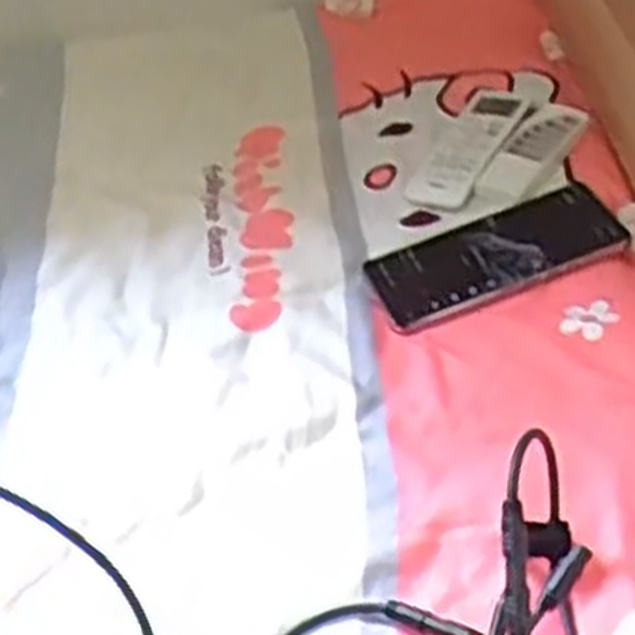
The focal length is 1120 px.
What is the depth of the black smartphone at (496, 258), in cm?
75.6
